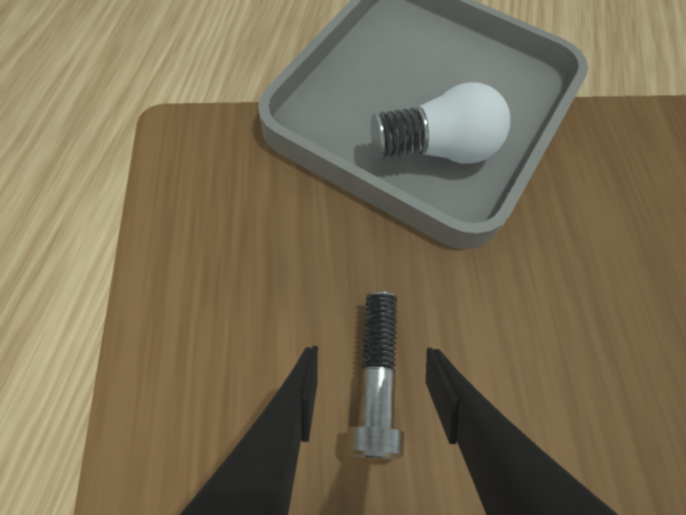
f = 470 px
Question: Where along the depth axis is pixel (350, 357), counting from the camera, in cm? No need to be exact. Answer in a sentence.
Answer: Along the camera's viewing axis, pixel (350, 357) is 23 centimetres out.

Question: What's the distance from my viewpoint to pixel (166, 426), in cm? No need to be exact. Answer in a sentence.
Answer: The range from the camera to pixel (166, 426) is 21 centimetres.

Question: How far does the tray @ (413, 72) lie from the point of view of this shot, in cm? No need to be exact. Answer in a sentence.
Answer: Measured from the camera, the tray @ (413, 72) is 31 centimetres away.

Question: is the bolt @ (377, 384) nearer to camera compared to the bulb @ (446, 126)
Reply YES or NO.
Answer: YES

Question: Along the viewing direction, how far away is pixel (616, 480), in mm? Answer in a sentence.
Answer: In this image, the depth of pixel (616, 480) is roughly 213 millimetres.

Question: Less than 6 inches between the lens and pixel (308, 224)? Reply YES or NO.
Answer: NO

